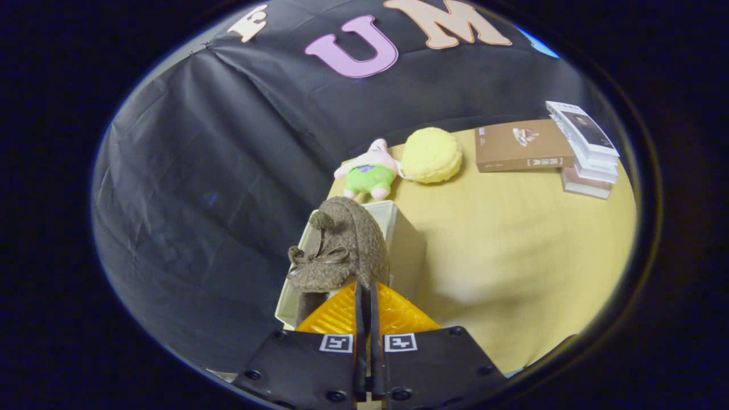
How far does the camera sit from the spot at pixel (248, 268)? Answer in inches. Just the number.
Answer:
25.4
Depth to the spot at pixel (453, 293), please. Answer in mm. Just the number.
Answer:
306
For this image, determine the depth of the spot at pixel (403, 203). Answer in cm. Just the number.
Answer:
49.9
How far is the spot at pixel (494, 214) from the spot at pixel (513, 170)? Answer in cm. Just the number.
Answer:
15.1
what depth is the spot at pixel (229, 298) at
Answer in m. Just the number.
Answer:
0.544
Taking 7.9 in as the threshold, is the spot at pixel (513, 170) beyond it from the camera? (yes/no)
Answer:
Yes
